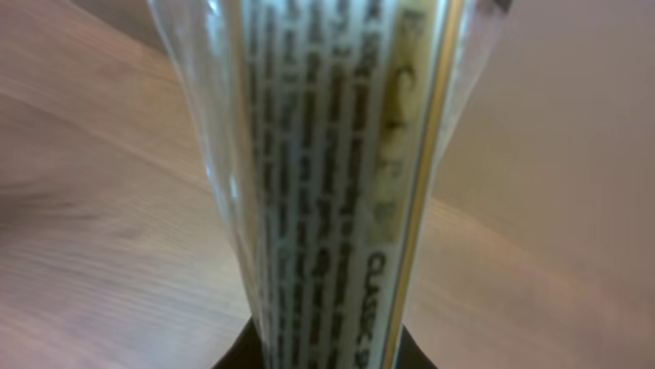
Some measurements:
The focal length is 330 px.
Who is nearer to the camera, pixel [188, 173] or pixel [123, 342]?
pixel [123, 342]
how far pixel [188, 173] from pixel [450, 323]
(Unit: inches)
16.8 inches
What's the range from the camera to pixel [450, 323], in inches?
18.4 inches
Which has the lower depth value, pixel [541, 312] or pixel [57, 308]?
pixel [57, 308]
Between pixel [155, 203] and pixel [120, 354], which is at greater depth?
pixel [155, 203]
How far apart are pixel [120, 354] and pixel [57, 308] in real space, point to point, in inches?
3.5 inches
